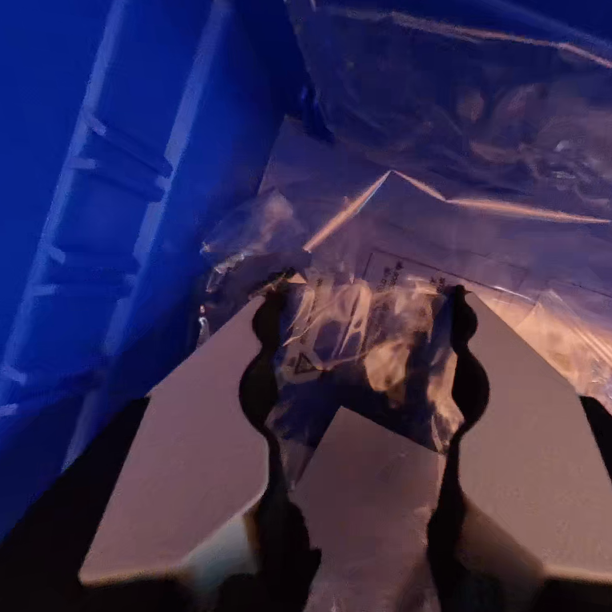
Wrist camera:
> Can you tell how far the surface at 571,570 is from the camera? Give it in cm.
~5.5 cm.
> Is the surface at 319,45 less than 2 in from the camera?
No.
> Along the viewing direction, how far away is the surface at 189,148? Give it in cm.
~11.6 cm.
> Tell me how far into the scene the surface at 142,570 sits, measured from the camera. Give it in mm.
~62 mm.
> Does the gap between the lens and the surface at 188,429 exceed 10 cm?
No.
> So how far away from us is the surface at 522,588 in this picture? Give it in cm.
~5.8 cm.
